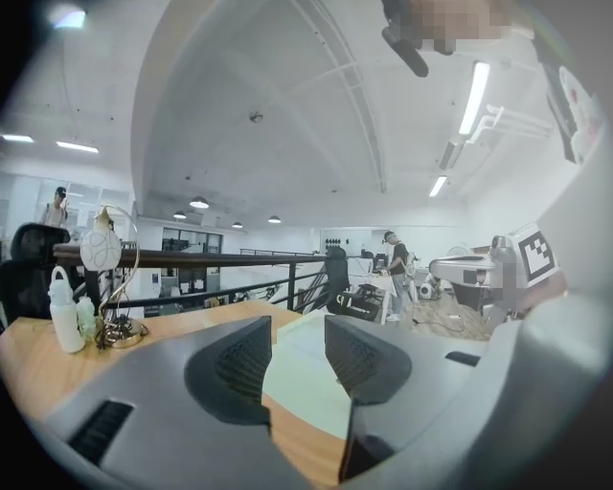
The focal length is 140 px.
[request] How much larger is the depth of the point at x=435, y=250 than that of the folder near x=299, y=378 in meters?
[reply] Roughly 3.67 meters
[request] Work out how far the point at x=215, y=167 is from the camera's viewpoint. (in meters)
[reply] Roughly 3.62 meters
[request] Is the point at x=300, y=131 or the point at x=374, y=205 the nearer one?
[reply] The point at x=300, y=131
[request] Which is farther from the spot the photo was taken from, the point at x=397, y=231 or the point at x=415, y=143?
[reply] The point at x=397, y=231
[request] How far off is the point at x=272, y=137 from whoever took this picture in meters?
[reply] Roughly 2.74 meters
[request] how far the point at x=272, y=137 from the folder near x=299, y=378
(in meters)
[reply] Roughly 3.74 meters
